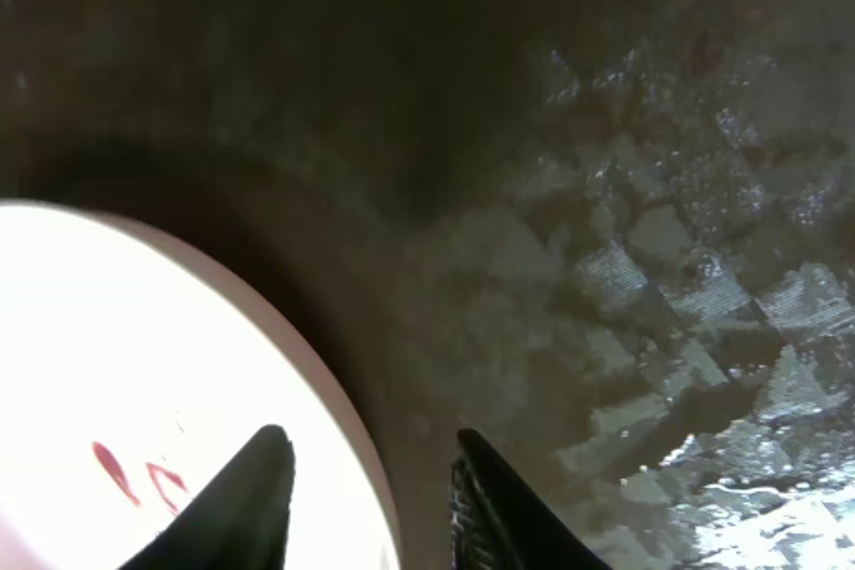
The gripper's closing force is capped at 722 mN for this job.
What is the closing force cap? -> 722 mN
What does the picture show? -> It shows part of a round white dish with red markings on a dark, patchy surface that reflects light, with two dark gripper tips at the bottom edge.
Does the white plate located at column 61, row 390 appear on the right-hand side relative to the gripper? Return a boolean. -> False
What lateral offset separates the point located at column 664, row 187 from the gripper's fingertips, in centimetres? Round it. -> Right: 6cm
End effector frame, image vertical: up or down toward the point located at column 664, row 187? -> Up
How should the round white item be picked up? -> Grip it gently by the rim and keep it level as you lift.
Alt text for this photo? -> Two dark gripper fingertips above a round white dish with red marks, on a dark, shiny surface.
